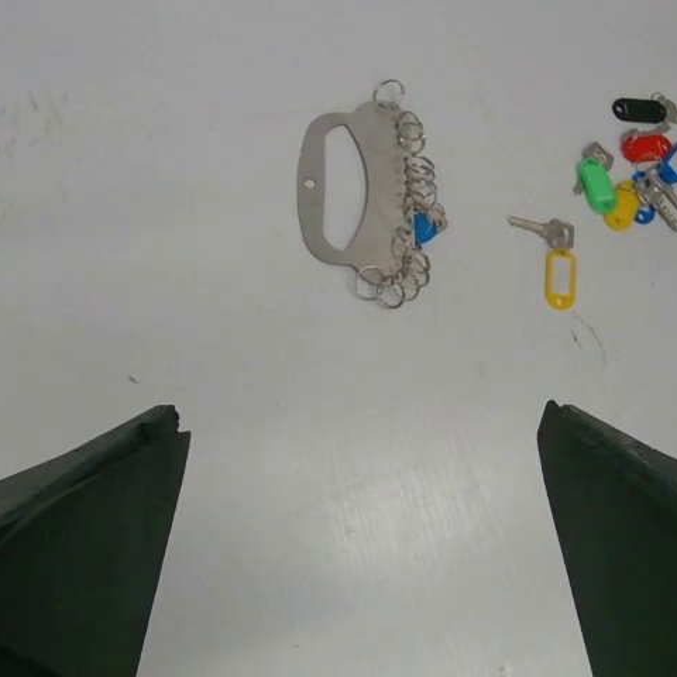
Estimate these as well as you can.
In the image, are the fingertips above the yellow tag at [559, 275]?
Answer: no
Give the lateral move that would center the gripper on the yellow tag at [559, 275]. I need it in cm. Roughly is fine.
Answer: 14cm to the right
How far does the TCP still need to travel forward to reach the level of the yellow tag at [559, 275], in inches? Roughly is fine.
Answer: 10in
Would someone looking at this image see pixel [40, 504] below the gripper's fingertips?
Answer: yes
